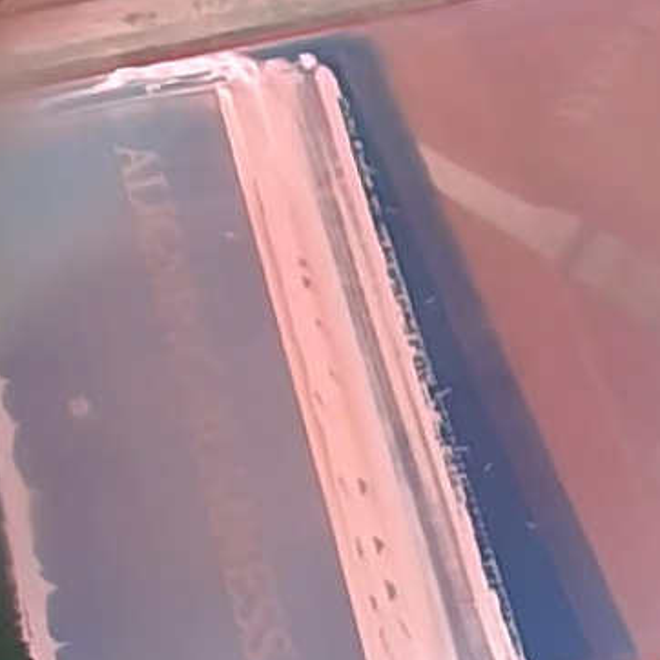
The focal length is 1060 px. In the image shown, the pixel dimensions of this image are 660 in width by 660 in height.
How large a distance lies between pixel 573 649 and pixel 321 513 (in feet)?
0.432

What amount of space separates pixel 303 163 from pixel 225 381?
133 millimetres

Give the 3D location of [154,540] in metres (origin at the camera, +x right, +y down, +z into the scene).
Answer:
(-0.083, 0.099, 0.487)

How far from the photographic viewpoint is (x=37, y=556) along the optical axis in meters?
0.473

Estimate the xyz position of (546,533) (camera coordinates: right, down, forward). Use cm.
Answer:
(10.3, 9.8, 50.5)

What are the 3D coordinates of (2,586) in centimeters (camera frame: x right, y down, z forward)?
(-14.7, 11.4, 45.5)

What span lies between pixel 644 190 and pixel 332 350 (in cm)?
29.5

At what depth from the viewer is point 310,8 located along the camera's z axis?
1.980ft

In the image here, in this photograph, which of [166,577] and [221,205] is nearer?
[166,577]

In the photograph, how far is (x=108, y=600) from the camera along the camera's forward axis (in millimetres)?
470

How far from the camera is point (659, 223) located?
0.714 metres

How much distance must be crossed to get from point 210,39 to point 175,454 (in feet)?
0.780

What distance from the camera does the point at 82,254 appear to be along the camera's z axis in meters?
0.542

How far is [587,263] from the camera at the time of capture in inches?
27.24

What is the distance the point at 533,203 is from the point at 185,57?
0.822ft

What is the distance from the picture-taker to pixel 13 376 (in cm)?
51.3

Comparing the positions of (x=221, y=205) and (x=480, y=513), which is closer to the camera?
(x=480, y=513)

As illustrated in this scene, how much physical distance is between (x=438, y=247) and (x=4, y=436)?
0.243 meters

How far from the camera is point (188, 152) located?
0.585 m

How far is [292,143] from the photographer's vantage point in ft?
1.931
